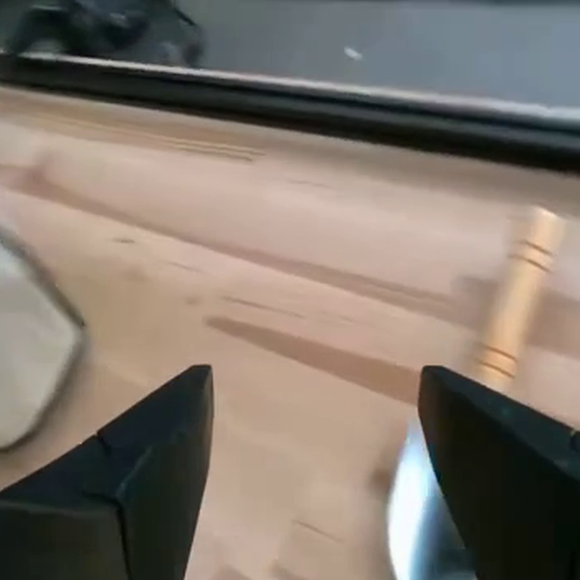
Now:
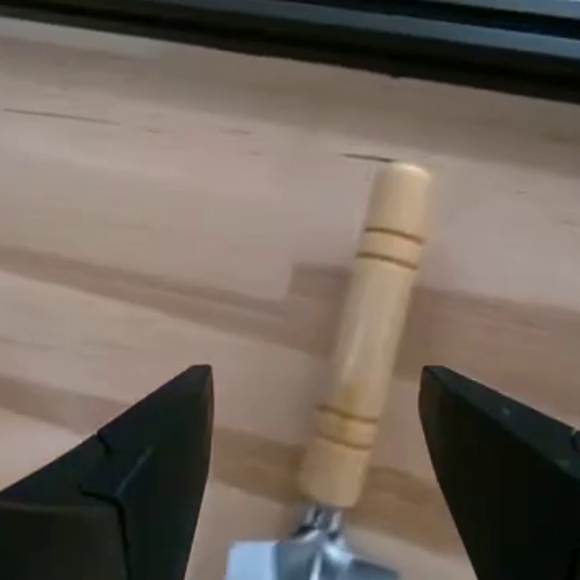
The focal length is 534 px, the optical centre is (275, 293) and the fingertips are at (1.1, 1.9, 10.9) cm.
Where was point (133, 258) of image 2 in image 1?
[356, 266]
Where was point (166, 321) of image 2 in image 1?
[375, 304]
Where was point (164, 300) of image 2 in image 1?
[375, 291]
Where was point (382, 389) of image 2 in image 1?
[522, 341]
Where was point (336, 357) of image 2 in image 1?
[489, 327]
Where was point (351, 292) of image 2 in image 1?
[502, 282]
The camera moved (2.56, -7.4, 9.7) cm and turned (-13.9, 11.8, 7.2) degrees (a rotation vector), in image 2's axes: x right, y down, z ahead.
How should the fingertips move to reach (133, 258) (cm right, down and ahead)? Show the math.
In image 1: (356, 266)
Lens distortion: small
Without the rotation = (356, 266) rotated by (13.9, -11.8, -7.2) degrees = (234, 129)
Shift in y = 129 - 258 = -129 px
Pixels from centre = 129 - 293 = -164 px
Depth = (focal length * move down - pixels from centre * move ahead) / shift = (534 * (-7.4) - (-164) * 9.7) / (-129) = (-3951.6 - (-1590.8)) / (-129) = -2360.8 / (-129) = 18.3 cm
Right of the camera = (x - centre x) * depth / focal length = (133 - 275) * 18.3 / 534 = -4.9 cm
Down from the camera = (y - centre y) * depth / focal length = (258 - 293) * 18.3 / 534 = -1.2 cm
Offset = (right, down, depth) - fingertips = (-4.9, -1.2, 18.3) - (1.1, 1.9, 10.9) = (-6.0, -3.1, 7.4) cm
Would the fingertips close on that exact spot? no
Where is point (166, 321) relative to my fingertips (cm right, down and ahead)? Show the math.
In image 1: (375, 304)
Lens distortion: small
Without the rotation = (375, 304) rotated by (13.9, -11.8, -7.2) degrees = (257, 167)
Shift in y = 167 - 321 = -154 px
Pixels from centre = 167 - 293 = -126 px
Depth = (focal length * move down - pixels from centre * move ahead) / shift = (534 * (-7.4) - (-126) * 9.7) / (-154) = (-3951.6 - (-1222.2)) / (-154) = -2729.4 / (-154) = 17.7 cm
Right of the camera = (x - centre x) * depth / focal length = (166 - 275) * 17.7 / 534 = -3.6 cm
Down from the camera = (y - centre y) * depth / focal length = (321 - 293) * 17.7 / 534 = 0.9 cm
Offset = (right, down, depth) - fingertips = (-3.6, 0.9, 17.7) - (1.1, 1.9, 10.9) = (-4.7, -1.0, 6.8) cm
Would the fingertips close on that exact spot? no
